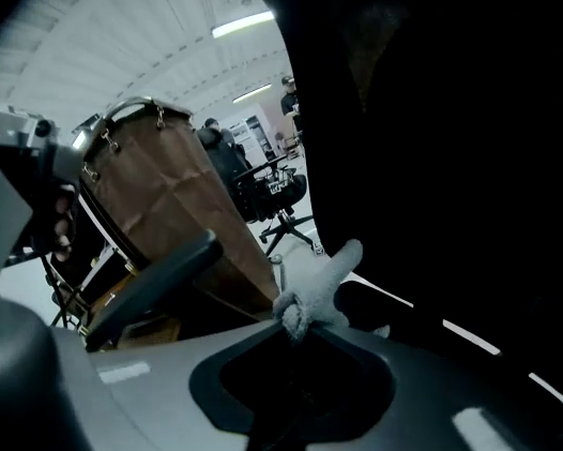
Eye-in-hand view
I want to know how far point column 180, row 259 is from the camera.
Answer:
163 millimeters.
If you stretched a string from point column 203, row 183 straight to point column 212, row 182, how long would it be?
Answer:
64 millimeters.
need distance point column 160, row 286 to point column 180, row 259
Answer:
40 millimeters.
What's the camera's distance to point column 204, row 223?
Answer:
478 millimeters.
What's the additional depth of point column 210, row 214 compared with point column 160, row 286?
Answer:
367 millimeters.
